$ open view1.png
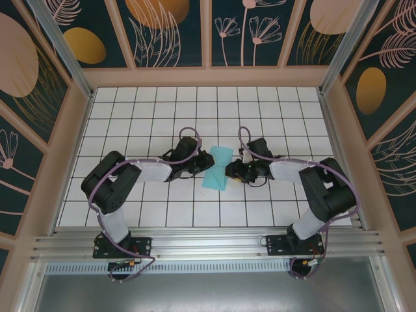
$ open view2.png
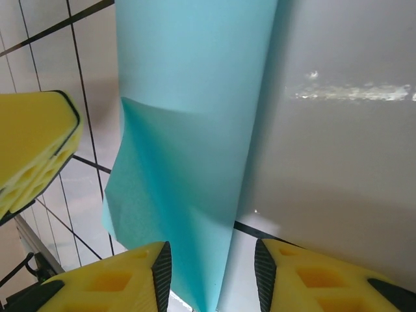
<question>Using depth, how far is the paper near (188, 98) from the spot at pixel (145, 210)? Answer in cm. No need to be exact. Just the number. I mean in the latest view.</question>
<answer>8</answer>
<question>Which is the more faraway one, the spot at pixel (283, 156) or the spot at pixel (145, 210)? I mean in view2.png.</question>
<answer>spot at pixel (145, 210)</answer>
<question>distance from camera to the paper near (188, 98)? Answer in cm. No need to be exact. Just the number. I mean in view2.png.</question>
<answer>11</answer>
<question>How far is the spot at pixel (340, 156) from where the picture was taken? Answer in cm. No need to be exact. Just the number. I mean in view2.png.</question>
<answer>7</answer>
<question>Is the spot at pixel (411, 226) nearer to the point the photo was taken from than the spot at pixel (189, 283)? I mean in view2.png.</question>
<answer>yes</answer>
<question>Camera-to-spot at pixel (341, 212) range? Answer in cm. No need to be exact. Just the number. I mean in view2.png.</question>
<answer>8</answer>
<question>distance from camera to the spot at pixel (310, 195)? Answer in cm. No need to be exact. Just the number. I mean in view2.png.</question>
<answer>8</answer>
